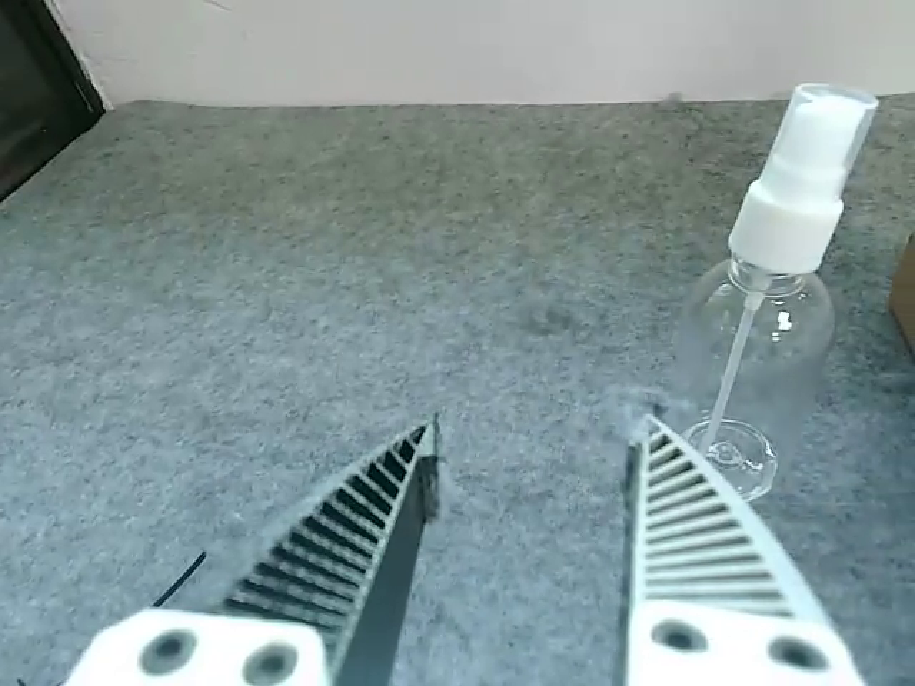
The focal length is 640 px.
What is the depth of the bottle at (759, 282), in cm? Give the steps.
True span: about 3.3 cm
Edge pixels: (713, 269), (831, 303)
Apparent span = sqrt((831 - 713)^2 + (303 - 269)^2) = 123 px
Depth = focal length * true span / apparent span = 640 * 3.3 / 123 = 17.2 cm
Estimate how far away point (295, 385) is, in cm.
31.0
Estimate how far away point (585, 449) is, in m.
0.259
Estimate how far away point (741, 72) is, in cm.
39.8
